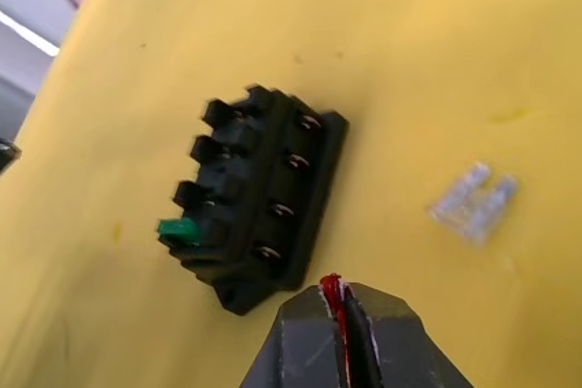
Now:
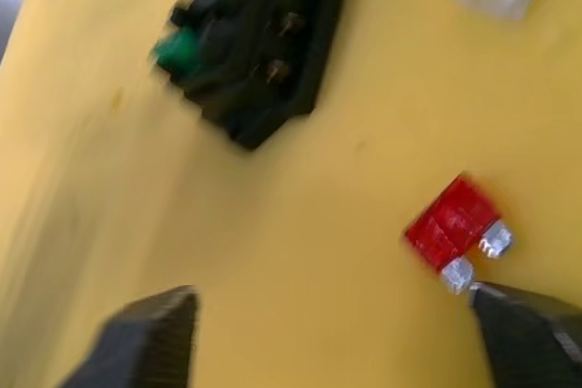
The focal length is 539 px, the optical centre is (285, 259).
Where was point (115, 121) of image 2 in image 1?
[114, 254]
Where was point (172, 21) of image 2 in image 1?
[175, 201]
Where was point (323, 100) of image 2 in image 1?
[310, 279]
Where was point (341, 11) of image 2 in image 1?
[328, 198]
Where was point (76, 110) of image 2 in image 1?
[75, 233]
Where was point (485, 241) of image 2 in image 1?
out of view
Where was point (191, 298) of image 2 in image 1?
on the gripper
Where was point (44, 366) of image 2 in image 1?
out of view
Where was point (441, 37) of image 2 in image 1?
[415, 247]
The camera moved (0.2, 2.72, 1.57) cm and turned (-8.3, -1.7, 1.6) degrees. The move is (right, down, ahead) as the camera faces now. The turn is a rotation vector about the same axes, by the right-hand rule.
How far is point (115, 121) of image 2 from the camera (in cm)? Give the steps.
Match in image 1: (114, 254)
Lens distortion: small
With the camera's turn undone = (114, 254) rotated by (8.3, 1.7, -1.6) degrees = (128, 180)
Parallax in y = 180 − 121 = 59 px
Pixels from centre = 180 − 259 = -79 px
Depth = (focal length × move down − pixels from centre × move ahead) ÷ parallax = (539 × 2.72 − (-79) × 1.57) ÷ 59 = (1466.08 − (-124.03)) ÷ 59 = 1590.11 ÷ 59 = 27.0 cm
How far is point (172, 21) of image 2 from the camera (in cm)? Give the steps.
Match in image 1: (175, 201)
Lens distortion: small
With the camera's turn undone = (175, 201) rotated by (8.3, 1.7, -1.6) degrees = (186, 124)
Parallax in y = 124 − 21 = 103 px
Pixels from centre = 124 − 259 = -135 px
Depth = (focal length × move down − pixels from centre × move ahead) ÷ parallax = (539 × 2.72 − (-135) × 1.57) ÷ 103 = (1466.08 − (-211.95)) ÷ 103 = 1678.03 ÷ 103 = 16.3 cm
